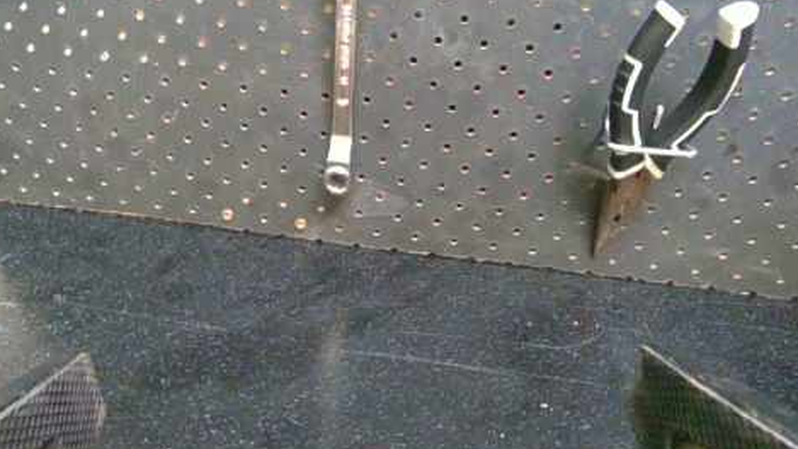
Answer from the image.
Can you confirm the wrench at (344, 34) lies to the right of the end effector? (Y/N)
N
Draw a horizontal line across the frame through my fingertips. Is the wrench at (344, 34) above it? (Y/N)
Y
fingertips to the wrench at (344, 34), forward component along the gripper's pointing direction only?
250 millimetres
